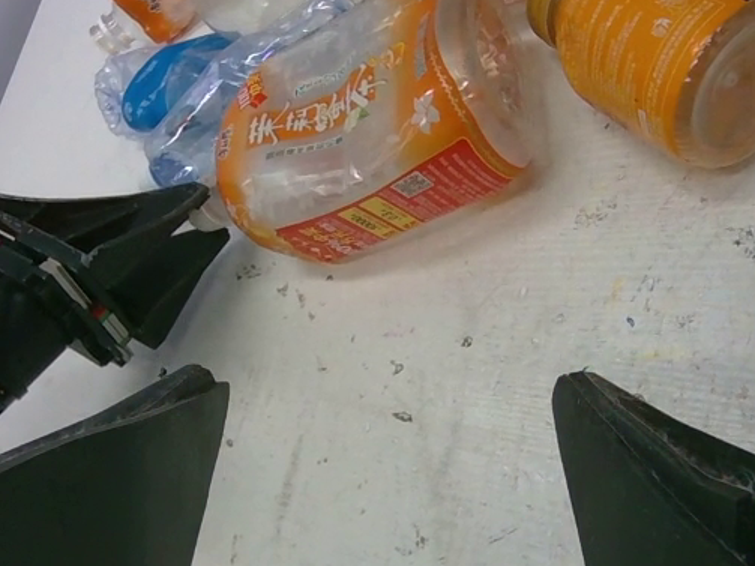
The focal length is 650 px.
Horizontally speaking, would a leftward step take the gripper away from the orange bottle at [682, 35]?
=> Yes
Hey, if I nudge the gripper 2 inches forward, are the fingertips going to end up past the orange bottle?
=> No
